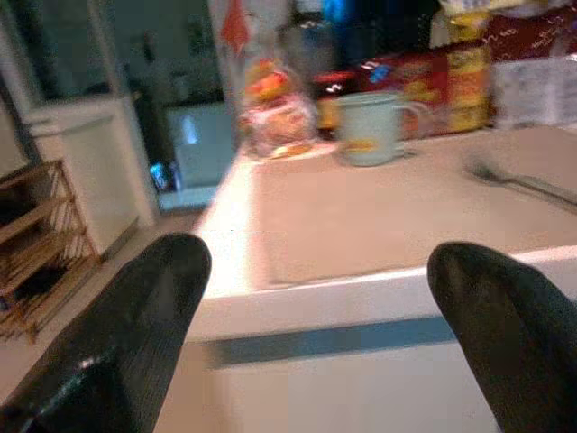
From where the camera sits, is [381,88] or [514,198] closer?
[514,198]

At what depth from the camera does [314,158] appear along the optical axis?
52.8 cm

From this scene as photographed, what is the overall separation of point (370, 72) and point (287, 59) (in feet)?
0.566

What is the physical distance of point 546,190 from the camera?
12.72 inches

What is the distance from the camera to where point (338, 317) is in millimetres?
230

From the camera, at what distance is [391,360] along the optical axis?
10.60 inches

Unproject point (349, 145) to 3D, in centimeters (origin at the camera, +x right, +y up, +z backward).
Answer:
(7.0, 9.0, -46.4)

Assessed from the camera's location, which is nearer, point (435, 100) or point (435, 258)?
point (435, 258)

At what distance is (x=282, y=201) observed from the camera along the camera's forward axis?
1.260 ft

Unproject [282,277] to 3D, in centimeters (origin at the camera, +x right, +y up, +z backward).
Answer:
(-0.7, -4.0, -24.4)

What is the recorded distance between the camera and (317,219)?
1.079 ft

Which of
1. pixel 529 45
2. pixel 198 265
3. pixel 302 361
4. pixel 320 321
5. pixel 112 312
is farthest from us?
pixel 529 45

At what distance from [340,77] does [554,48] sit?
291mm

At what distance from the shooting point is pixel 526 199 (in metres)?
0.313

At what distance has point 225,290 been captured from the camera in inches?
9.34

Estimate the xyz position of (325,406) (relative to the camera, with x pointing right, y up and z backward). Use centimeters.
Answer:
(2.5, -14.7, -28.7)

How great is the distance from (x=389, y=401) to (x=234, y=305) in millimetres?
154

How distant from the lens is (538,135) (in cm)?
49.8

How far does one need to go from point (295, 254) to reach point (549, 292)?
21.1 cm

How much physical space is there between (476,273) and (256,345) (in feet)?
0.665

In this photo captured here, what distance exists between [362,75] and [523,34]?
0.719 ft

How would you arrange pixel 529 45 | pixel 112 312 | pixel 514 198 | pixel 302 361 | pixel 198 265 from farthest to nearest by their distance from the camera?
pixel 529 45 > pixel 514 198 > pixel 302 361 > pixel 198 265 > pixel 112 312

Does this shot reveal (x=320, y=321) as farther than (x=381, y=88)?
No
